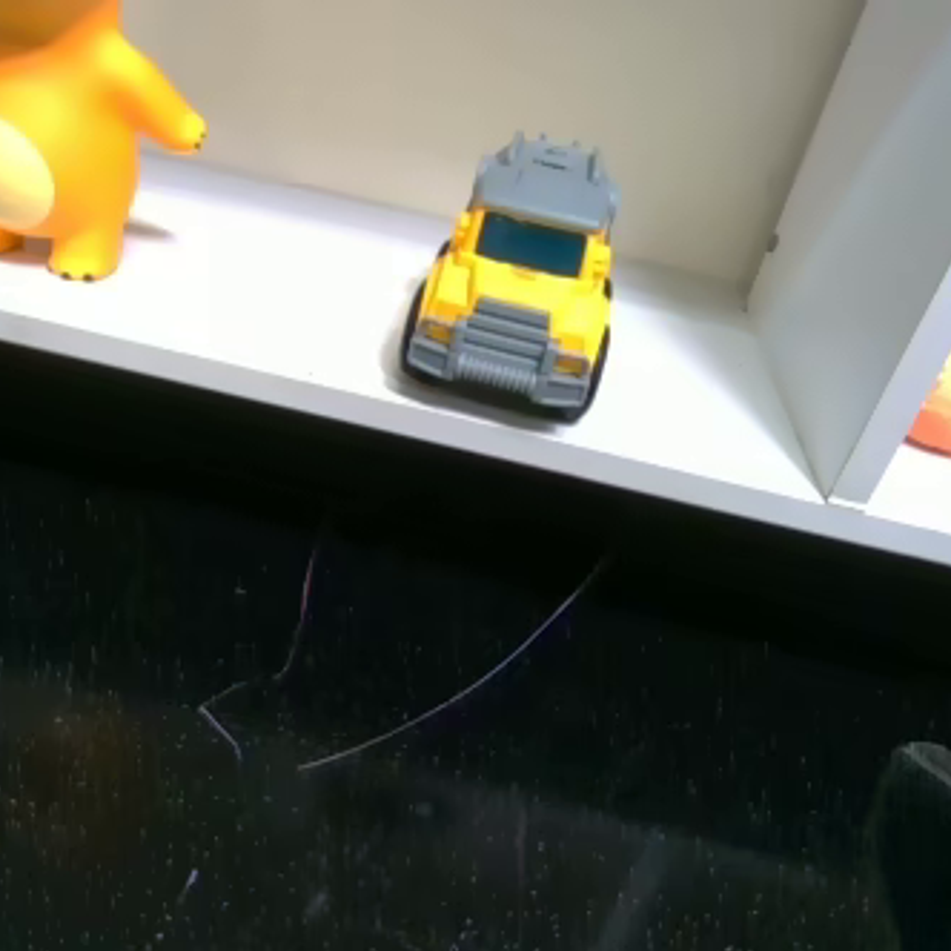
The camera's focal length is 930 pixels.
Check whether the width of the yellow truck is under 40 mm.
no
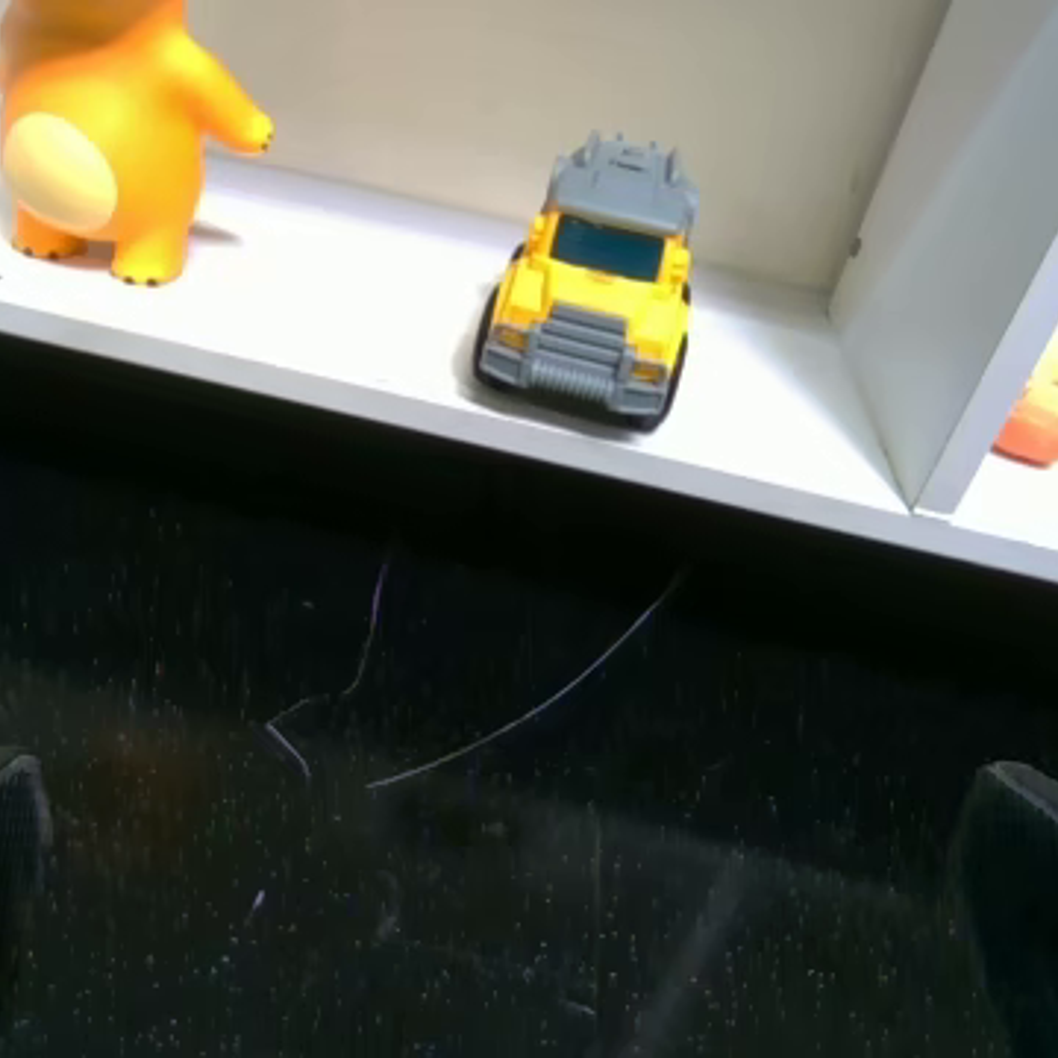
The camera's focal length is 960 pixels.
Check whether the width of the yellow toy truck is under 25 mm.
no
